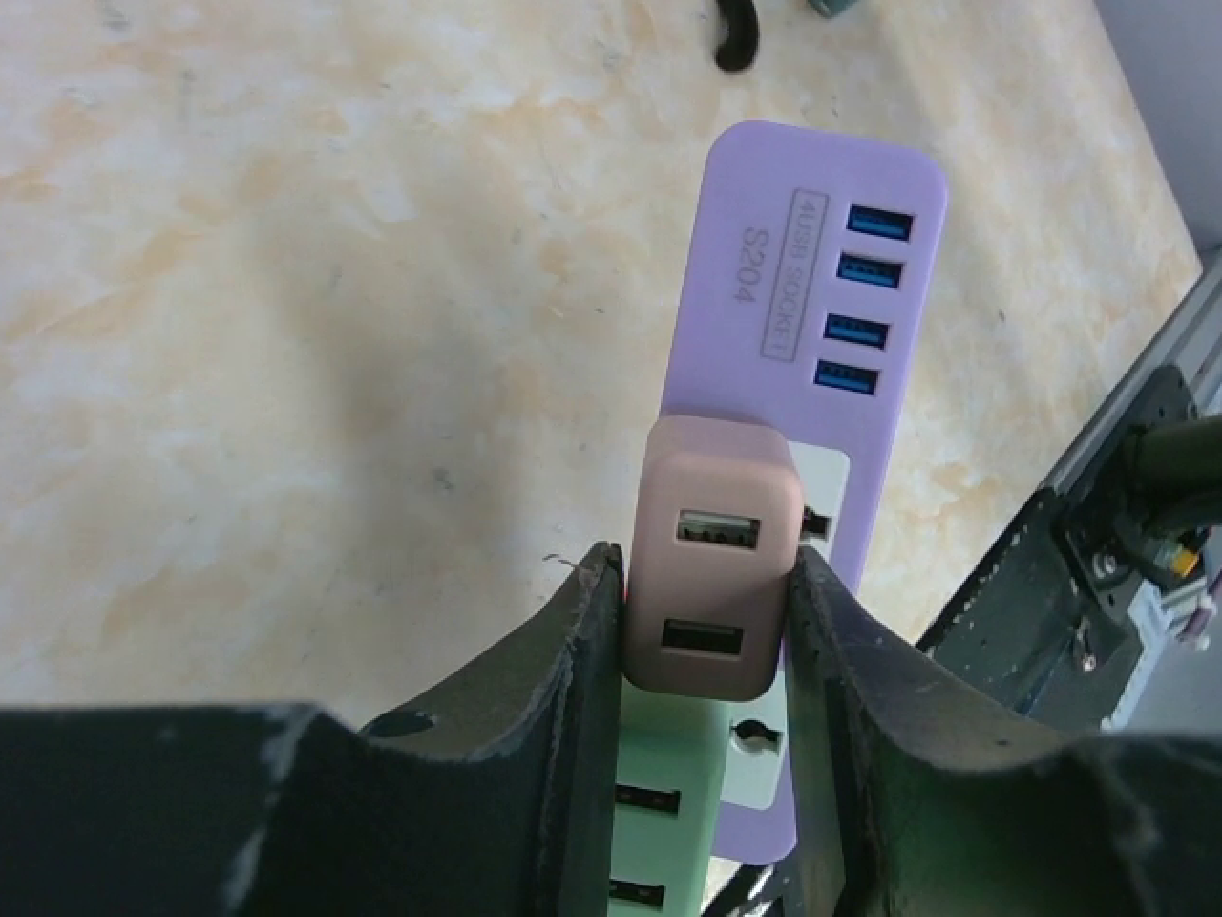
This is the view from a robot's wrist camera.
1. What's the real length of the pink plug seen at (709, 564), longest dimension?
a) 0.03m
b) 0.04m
b)
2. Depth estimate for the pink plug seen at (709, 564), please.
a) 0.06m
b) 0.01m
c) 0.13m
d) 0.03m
c)
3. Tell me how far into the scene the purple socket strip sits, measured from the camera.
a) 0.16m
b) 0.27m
a)
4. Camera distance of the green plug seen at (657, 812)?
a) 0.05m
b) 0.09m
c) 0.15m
c)
